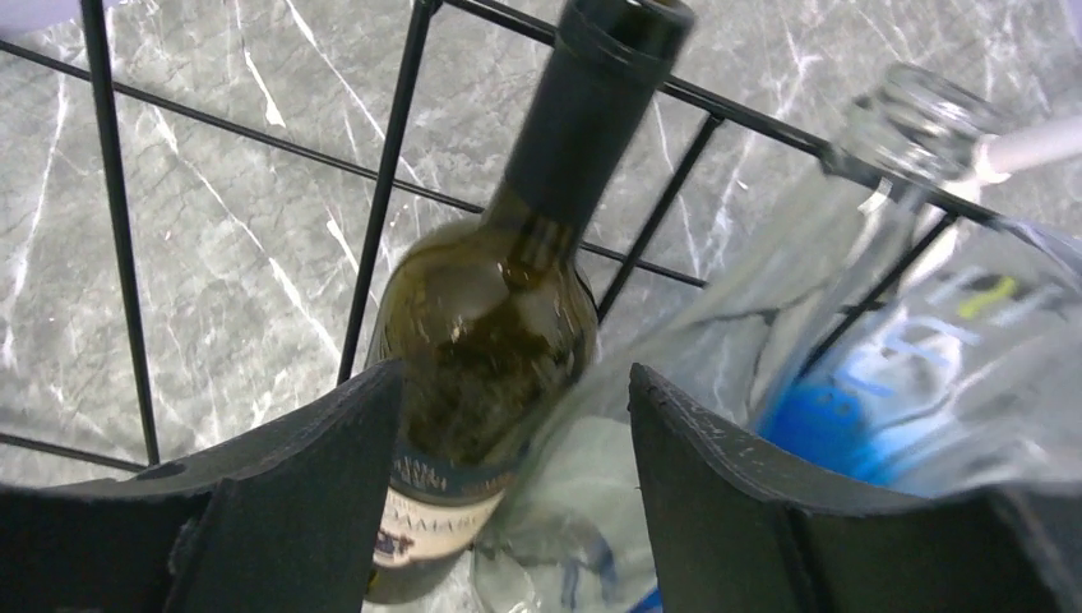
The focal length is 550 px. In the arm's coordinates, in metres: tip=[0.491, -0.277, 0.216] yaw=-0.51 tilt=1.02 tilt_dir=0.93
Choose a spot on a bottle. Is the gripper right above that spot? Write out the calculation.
Bottle: pixel (486, 322)
Spot straight below the gripper: (507, 374)
Gap right in the picture ≈ -0.006 m
Gap up in the picture ≈ 0.015 m
Picture right, in the arm's axes = (cos(yaw), sin(yaw)) = (cos(-0.51), sin(-0.51)) = (0.873, -0.488)
Picture up, in the arm's axes = (-sin(yaw), cos(yaw)) = (0.488, 0.873)
Move = gap right * picture right + gap up * picture up = -0.006 * (0.873, -0.488) + 0.015 * (0.488, 0.873) = (0.002, 0.016) m
Goal = tip + move = (0.491, -0.277) + (0.002, 0.016) = (0.493, -0.261) m
Length of the move = sqrt(0.002^2 + 0.016^2) = 0.016 m
Lined up (within 0.02 m)? 0.016 < 0.02, so yes
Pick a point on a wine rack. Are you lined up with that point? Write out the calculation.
Wine rack: pixel (726, 114)
Spot straight below the gripper: (507, 374)
Gap right in the picture ≈ 0.057 m
Gap up in the picture ≈ 0.073 m
Picture right, in the arm's axes = (cos(yaw), sin(yaw)) = (cos(-0.51), sin(-0.51)) = (0.873, -0.488)
Picture up, in the arm's axes = (-sin(yaw), cos(yaw)) = (0.488, 0.873)
Move = gap right * picture right + gap up * picture up = 0.057 * (0.873, -0.488) + 0.073 * (0.488, 0.873) = (0.085, 0.036) m
Goal = tip + move = (0.491, -0.277) + (0.085, 0.036) = (0.576, -0.241) m
Length of the move = sqrt(0.085^2 + 0.036^2) = 0.092 m
Lined up (within 0.02 m)? 0.092 >= 0.02, so no
